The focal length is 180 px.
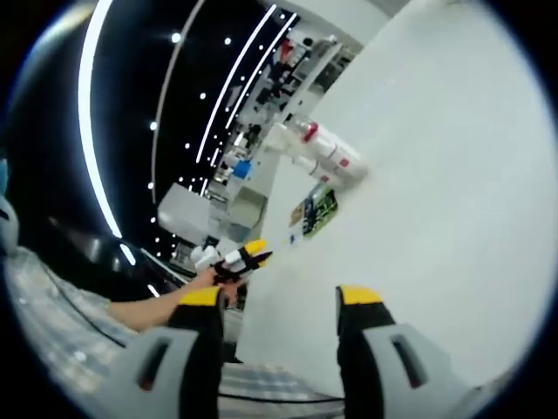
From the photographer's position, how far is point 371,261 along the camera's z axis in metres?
0.218

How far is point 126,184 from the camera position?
8.130 feet

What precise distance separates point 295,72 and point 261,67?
2.767m

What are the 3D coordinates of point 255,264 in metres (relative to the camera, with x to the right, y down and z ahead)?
(-0.054, 0.127, 0.392)

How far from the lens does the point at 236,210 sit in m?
3.727

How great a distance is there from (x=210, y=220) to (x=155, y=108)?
9.727 ft

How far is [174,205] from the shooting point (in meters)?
4.144

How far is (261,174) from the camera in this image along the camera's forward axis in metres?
2.940

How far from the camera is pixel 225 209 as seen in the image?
13.014ft

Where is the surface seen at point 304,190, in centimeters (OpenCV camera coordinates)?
(7.4, -4.9, 54.8)

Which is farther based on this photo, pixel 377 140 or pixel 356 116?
pixel 356 116

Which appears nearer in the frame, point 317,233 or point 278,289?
point 317,233

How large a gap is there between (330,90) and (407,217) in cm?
91.3

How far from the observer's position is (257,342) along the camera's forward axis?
36.3 cm

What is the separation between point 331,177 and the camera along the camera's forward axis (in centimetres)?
33.9

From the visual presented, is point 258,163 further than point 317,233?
Yes

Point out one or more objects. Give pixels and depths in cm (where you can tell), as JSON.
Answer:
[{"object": "green pouch", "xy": [317, 209], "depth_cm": 41.3}, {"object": "checked sleeve", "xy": [78, 322]}, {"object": "bottles", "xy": [321, 156], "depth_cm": 31.0}]

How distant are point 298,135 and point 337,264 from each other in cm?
23.8
